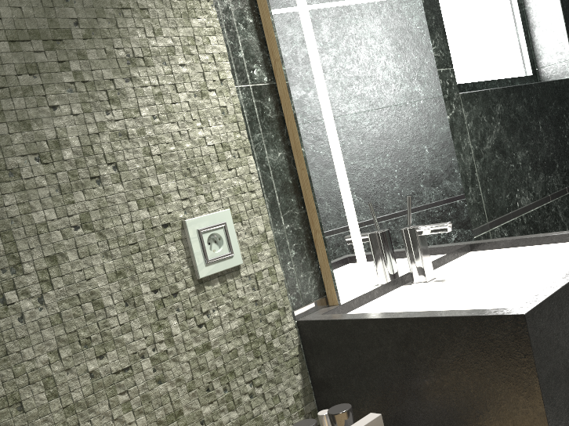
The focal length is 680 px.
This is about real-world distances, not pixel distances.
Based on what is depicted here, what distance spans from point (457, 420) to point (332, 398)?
0.35 m

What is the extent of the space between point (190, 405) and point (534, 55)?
248 cm

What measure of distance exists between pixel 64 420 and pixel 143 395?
0.51ft

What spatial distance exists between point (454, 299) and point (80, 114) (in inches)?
42.1

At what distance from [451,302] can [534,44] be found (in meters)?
1.84

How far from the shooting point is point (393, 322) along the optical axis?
1.46m

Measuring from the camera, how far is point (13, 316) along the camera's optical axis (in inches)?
49.2

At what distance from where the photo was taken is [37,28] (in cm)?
133

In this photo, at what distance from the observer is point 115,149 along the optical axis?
4.63 feet

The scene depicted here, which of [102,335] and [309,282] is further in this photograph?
[309,282]

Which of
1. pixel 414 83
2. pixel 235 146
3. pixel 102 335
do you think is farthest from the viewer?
pixel 414 83

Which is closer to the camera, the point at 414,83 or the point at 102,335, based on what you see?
the point at 102,335

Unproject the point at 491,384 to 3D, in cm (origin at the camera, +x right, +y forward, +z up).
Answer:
(41, 131, -34)

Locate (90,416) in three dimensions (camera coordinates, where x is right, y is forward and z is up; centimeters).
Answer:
(-35, 132, -37)

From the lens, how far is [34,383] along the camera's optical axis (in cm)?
126

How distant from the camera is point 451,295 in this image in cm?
184

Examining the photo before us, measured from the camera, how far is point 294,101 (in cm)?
170

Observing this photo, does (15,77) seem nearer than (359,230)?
Yes

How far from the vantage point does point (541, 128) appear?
2.72 meters

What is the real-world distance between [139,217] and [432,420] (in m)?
0.74

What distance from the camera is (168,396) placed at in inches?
56.2

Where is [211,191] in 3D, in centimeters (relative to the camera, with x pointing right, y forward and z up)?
(-16, 155, 5)

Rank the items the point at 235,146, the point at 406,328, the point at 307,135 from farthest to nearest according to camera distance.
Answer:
1. the point at 307,135
2. the point at 235,146
3. the point at 406,328
